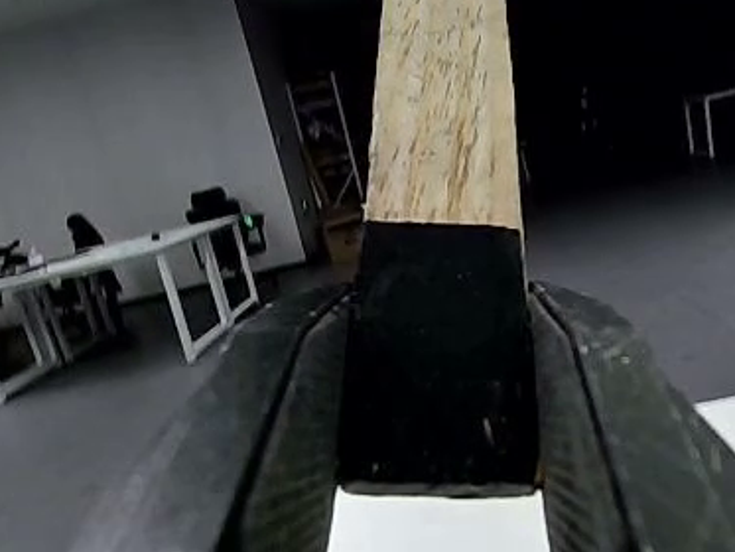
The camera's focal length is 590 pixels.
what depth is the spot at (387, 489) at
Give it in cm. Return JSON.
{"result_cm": 8.5}
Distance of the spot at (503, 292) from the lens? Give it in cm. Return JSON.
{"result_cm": 9.2}
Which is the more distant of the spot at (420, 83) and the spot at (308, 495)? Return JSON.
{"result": "spot at (420, 83)"}
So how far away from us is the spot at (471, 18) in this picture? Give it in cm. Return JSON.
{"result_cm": 11.5}
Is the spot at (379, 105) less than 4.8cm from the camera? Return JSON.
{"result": false}
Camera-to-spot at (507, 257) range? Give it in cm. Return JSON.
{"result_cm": 9.4}
